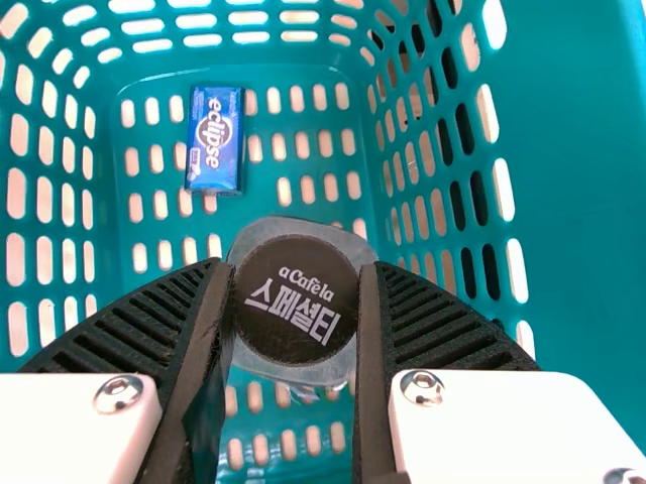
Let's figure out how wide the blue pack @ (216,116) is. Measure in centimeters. about 3.7 centimeters
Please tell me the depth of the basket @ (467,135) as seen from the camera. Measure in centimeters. about 18.2 centimeters
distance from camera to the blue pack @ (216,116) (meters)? about 0.274 meters
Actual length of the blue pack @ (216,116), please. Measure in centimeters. about 7.5 centimeters
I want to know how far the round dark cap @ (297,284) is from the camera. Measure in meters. about 0.113 meters
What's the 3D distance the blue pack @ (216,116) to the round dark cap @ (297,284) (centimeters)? about 19.9 centimeters
